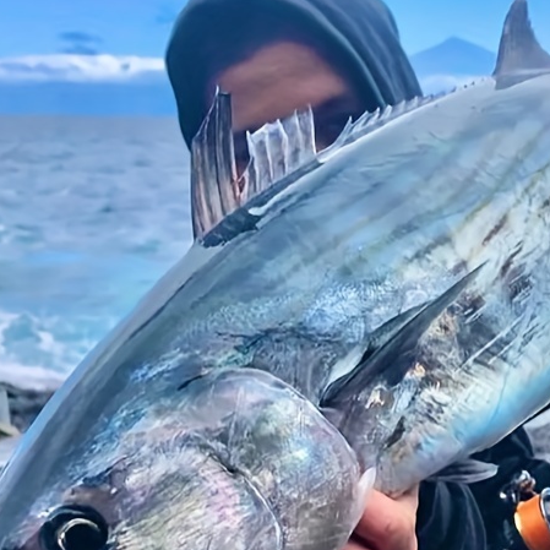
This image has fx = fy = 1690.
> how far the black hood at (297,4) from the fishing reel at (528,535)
0.55 m
